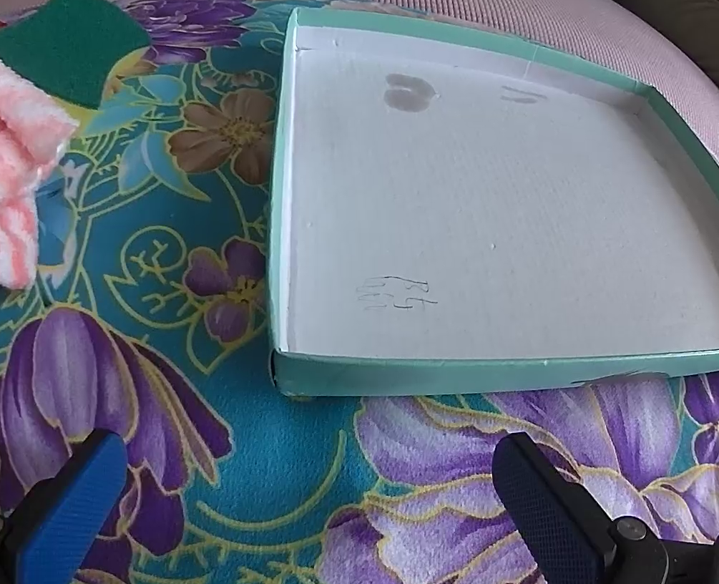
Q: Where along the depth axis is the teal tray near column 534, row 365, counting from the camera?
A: 12.4 cm
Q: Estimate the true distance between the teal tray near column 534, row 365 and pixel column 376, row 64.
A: 21.0 cm
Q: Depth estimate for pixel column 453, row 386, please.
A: 12.9 cm
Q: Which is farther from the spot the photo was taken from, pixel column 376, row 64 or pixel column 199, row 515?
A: Pixel column 376, row 64
